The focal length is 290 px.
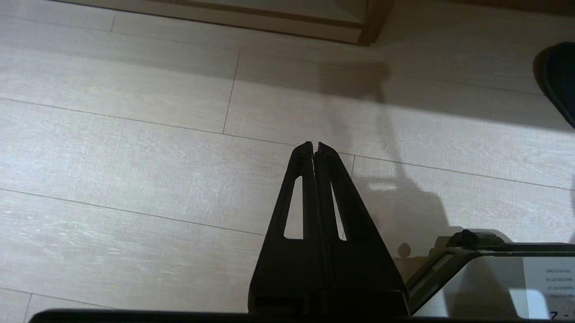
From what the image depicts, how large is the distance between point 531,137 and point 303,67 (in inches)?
20.21

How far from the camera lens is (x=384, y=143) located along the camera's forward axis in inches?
24.74

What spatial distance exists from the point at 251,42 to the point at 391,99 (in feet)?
1.113

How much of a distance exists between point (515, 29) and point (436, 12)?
0.575 ft

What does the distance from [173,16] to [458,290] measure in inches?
29.76

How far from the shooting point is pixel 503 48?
64.4 cm

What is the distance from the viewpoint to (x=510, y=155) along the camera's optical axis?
24.27 inches

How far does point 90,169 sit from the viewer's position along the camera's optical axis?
2.091 feet

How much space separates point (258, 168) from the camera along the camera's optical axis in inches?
24.72

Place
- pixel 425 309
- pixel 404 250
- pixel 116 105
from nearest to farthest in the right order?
pixel 425 309 → pixel 404 250 → pixel 116 105

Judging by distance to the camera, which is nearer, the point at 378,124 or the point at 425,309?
the point at 425,309

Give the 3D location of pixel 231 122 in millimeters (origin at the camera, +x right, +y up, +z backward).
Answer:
(-126, 92, -643)

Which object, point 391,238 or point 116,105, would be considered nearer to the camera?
point 391,238

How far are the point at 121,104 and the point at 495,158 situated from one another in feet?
2.709

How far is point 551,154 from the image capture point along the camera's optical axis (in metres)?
0.614

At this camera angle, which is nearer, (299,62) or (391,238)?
(391,238)

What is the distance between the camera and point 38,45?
2.214 ft

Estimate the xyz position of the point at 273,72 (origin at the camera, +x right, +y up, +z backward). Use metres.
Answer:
(-0.034, 0.206, -0.654)

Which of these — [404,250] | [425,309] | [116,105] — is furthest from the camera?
[116,105]

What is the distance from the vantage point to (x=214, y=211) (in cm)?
61.8

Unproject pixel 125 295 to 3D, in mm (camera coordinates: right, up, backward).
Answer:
(-340, -274, -601)

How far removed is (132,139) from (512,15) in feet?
2.931

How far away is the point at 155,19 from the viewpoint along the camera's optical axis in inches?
26.61
